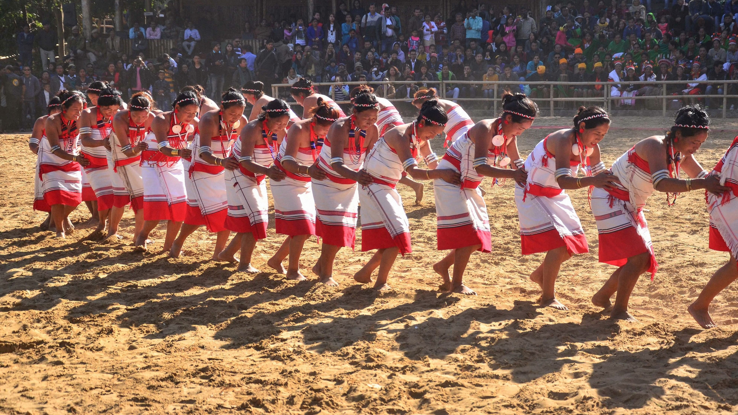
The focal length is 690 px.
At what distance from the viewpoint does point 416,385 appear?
12.6 ft

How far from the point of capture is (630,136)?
1338 centimetres

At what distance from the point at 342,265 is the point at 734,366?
364 centimetres

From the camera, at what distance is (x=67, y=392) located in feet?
12.6

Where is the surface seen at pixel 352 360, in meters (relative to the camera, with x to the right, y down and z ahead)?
(-0.10, 0.93, 4.20)

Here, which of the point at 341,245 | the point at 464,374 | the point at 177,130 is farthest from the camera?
the point at 177,130

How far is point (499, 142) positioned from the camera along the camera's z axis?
5.27 meters

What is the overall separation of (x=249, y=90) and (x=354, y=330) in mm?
3849

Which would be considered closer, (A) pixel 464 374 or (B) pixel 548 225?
(A) pixel 464 374

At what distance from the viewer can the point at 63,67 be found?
59.9 feet

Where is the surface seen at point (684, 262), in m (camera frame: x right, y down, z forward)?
(2.90, 0.51, 6.38)

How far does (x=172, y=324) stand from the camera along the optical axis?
493cm

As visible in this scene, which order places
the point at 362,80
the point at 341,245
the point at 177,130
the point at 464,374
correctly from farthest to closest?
1. the point at 362,80
2. the point at 177,130
3. the point at 341,245
4. the point at 464,374

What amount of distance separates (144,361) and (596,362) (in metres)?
2.73

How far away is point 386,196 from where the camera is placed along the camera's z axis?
17.9 ft

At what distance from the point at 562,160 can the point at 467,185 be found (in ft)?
2.58

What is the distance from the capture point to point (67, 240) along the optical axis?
758 centimetres

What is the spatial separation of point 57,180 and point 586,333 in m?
5.98

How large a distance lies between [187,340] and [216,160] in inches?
81.1

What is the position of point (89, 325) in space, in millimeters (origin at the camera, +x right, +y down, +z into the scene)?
(-1979, 837, 4910)

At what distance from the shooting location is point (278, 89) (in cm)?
1672

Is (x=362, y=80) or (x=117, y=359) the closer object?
(x=117, y=359)

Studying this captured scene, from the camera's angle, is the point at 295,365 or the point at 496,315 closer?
the point at 295,365
